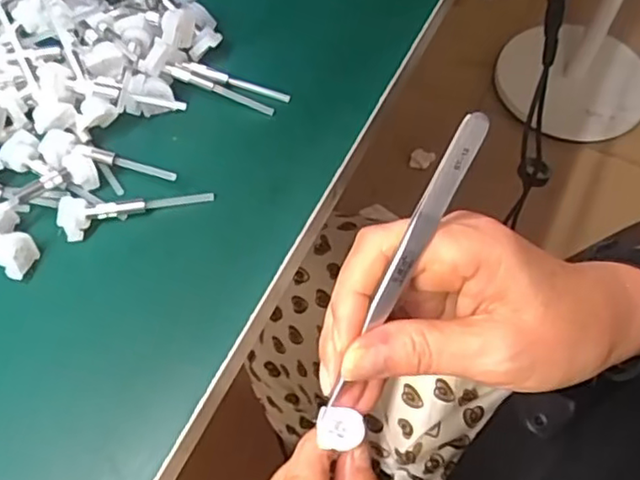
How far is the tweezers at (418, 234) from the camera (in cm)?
23.8
